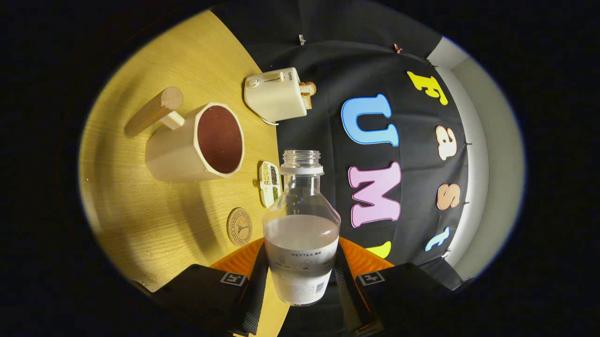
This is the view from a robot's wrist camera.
**Question:** Length of the straight line joining pixel (295, 71) and pixel (281, 247) in centimeters? Digits only.
**Answer:** 45.6

**Question:** Taking depth into account, what's the distance between pixel (367, 129) and pixel (359, 159) in centimeters? Digits only.
**Answer:** 18.3

**Question:** How far back from the lens is pixel (333, 220) in centimeters? Digits only.
**Answer:** 10.5

**Question:** I'm trying to figure out if pixel (295, 71) or pixel (359, 159) is closer to the camera. Which?
**Answer:** pixel (295, 71)

**Question:** Between pixel (227, 203) and pixel (281, 247), which is at greater depth?
**Answer:** pixel (227, 203)

